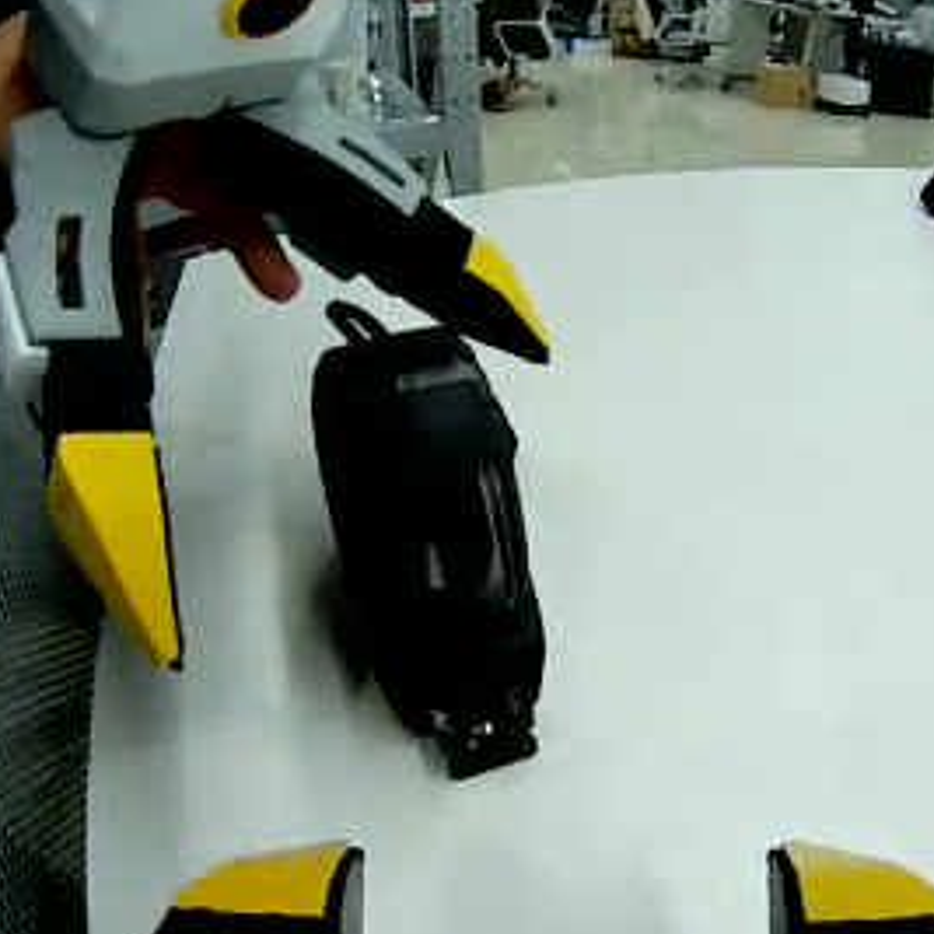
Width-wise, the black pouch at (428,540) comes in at 1.9 inches.
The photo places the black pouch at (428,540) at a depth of 6.6 inches.
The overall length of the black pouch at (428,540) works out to 4.4 inches.
